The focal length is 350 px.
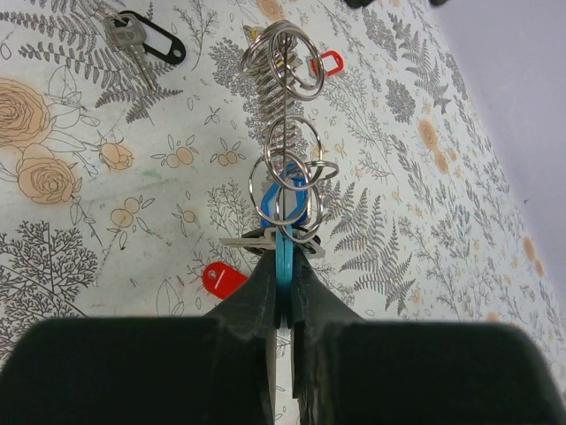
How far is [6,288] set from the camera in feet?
0.552

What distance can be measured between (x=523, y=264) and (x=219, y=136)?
1.708 ft

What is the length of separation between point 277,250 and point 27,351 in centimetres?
9.6

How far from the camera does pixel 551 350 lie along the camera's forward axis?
0.529m

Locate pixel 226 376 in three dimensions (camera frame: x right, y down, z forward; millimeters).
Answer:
(-6, 17, 37)

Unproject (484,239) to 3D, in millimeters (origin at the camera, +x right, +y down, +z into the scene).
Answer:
(275, 32, 476)

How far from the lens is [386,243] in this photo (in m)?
0.348

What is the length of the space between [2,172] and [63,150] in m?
0.031

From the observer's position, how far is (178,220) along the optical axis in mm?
227

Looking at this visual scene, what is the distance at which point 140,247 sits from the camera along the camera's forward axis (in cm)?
20.9

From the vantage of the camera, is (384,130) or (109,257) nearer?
(109,257)

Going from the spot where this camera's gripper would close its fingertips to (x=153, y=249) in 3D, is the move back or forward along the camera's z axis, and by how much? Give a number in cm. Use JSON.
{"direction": "forward", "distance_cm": 6.4}

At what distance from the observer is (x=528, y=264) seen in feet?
1.803

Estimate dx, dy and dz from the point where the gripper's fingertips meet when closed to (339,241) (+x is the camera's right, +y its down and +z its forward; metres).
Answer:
(0.048, 0.004, 0.160)

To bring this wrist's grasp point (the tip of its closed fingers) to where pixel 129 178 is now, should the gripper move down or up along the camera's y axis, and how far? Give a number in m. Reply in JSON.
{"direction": "up", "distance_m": 0.042}

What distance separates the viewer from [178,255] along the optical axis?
222mm

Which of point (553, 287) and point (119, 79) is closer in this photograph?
point (119, 79)

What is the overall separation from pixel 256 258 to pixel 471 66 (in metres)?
0.525

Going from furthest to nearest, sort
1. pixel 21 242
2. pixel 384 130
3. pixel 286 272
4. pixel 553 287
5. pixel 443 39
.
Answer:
pixel 553 287 → pixel 443 39 → pixel 384 130 → pixel 21 242 → pixel 286 272

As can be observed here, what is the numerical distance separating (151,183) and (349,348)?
0.213 meters

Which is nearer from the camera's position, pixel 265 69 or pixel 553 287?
pixel 265 69

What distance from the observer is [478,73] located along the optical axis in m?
0.560

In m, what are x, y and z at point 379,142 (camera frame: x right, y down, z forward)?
(0.102, -0.080, 0.378)

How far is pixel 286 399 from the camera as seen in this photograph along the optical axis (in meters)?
0.114

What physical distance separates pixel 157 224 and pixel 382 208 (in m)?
0.227

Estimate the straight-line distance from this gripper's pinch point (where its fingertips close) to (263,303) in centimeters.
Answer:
6.1

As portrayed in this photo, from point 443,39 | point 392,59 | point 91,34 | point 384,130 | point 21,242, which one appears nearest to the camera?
point 21,242
